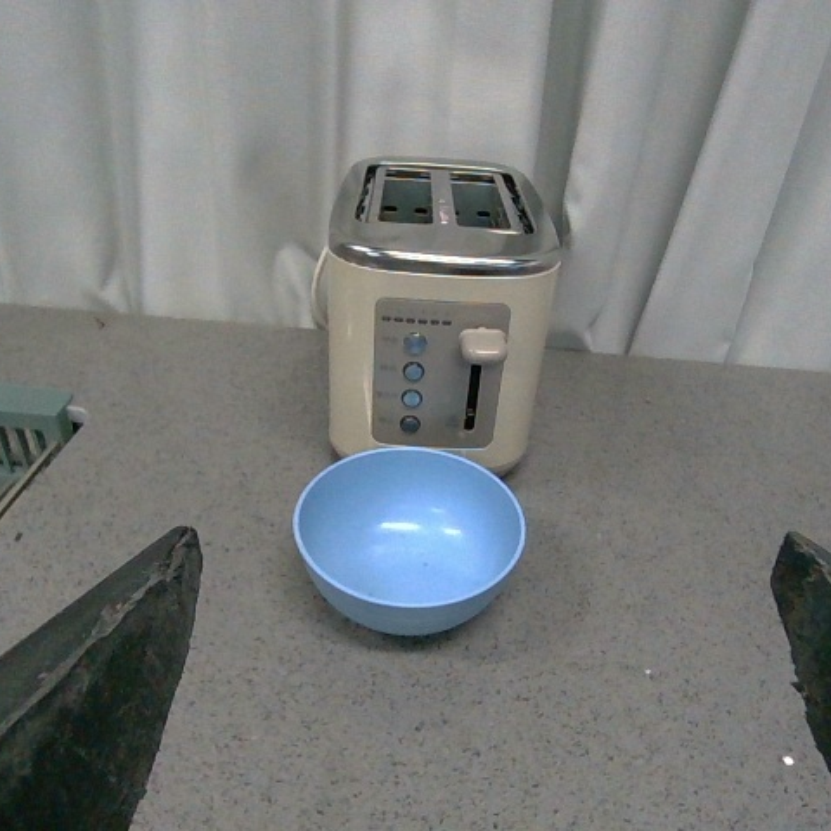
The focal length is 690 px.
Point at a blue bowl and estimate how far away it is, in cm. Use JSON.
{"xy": [407, 532], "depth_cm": 46.5}
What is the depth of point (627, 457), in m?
0.57
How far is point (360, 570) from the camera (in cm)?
43.5
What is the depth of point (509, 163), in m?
0.61
